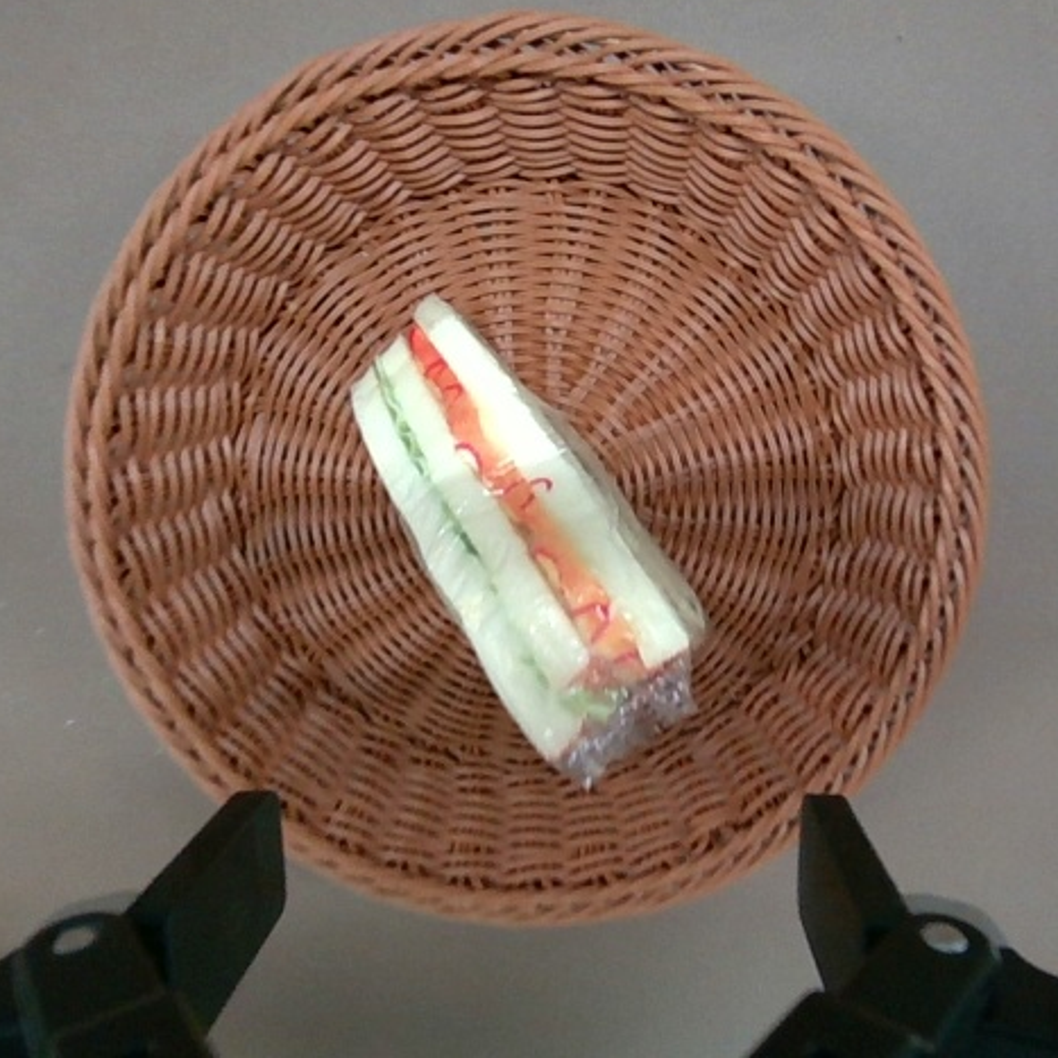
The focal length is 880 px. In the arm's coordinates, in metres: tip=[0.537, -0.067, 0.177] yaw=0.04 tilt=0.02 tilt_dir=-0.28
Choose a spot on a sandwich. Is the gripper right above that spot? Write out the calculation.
Sandwich: pixel (524, 535)
Going straight down, the gripper lands at: (558, 704)
Error right in the image ≈ -0.010 m
Error up in the image ≈ 0.036 m
Image right, in the arm's axes = (cos(yaw), sin(yaw)) = (cos(0.04), sin(0.04)) = (0.999, 0.040)
Image up, in the arm's axes = (-sin(yaw), cos(yaw)) = (-0.040, 0.999)
Move = error right × image right + error up × image up = -0.010 × (0.999, 0.040) + 0.036 × (-0.040, 0.999) = (-0.011, 0.036) m
Goal = tip + move = (0.537, -0.067) + (-0.011, 0.036) = (0.526, -0.031) m
Distance to move = √((-0.011)² + 0.036²) = 0.038 m
Lined up (within 0.02 m)? 0.038 ≥ 0.02, so no
